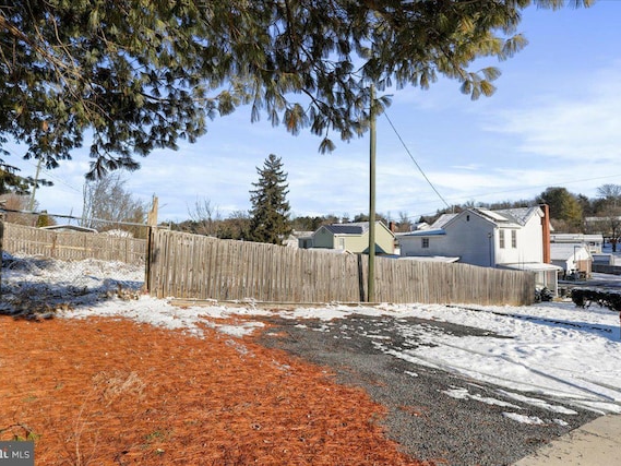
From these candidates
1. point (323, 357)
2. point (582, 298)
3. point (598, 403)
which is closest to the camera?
point (598, 403)

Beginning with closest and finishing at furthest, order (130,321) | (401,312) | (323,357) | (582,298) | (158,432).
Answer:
(158,432), (323,357), (130,321), (401,312), (582,298)

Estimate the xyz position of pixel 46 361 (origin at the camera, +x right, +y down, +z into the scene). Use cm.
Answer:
(-304, 148, 456)

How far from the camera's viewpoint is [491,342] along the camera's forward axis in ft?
25.9

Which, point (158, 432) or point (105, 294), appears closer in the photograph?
point (158, 432)

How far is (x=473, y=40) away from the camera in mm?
4189

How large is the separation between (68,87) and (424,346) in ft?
23.0

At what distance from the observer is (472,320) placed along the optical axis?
435 inches

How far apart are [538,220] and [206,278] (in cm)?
3045

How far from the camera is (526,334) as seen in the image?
354 inches

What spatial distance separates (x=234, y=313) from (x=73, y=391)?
5.59 meters

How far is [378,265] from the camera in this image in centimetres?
1401

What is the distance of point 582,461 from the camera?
3.10 m

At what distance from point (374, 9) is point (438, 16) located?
0.76 meters

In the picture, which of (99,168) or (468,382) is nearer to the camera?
(468,382)

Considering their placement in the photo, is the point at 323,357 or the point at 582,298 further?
the point at 582,298

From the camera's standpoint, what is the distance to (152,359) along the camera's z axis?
4.92m

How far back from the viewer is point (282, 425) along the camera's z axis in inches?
129

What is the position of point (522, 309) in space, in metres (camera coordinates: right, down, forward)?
(9.15, 3.31, 17.28)

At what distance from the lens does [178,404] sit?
352 centimetres

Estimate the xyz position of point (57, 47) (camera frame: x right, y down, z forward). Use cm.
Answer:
(-311, -228, 487)

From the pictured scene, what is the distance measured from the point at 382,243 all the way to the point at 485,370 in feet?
123

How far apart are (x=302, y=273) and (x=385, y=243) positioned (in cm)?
3247
